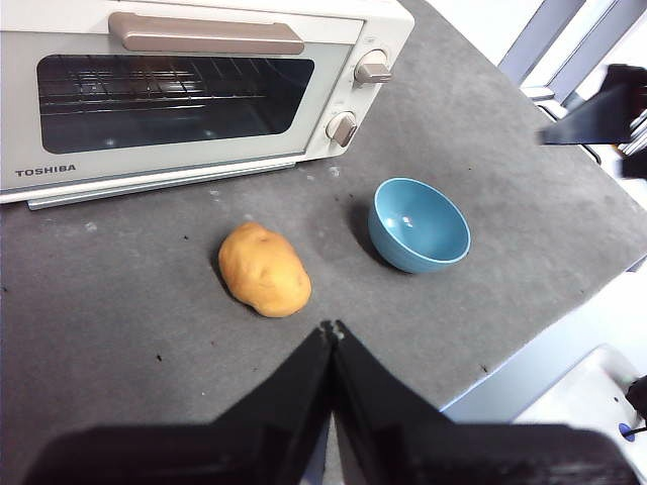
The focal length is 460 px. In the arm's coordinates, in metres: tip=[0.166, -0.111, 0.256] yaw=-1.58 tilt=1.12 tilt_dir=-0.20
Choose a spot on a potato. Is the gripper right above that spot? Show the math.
Potato: pixel (266, 270)
Spot straight below the gripper: below the image
Error right in the image ≈ 0.018 m
Error up in the image ≈ 0.184 m
Image right, in the arm's axes = (cos(yaw), sin(yaw)) = (cos(-1.58), sin(-1.58)) = (-0.009, -1.000)
Image up, in the arm's axes = (-sin(yaw), cos(yaw)) = (1.000, -0.009)
Move = error right * image right + error up * image up = 0.018 * (-0.009, -1.000) + 0.184 * (1.000, -0.009) = (0.184, -0.020) m
Target = tip + move = (0.166, -0.111) + (0.184, -0.020) = (0.350, -0.131) m
Length of the move = sqrt(0.184^2 + (-0.020)^2) = 0.185 m
Lined up (within 0.02 m)? 0.185 >= 0.02, so no
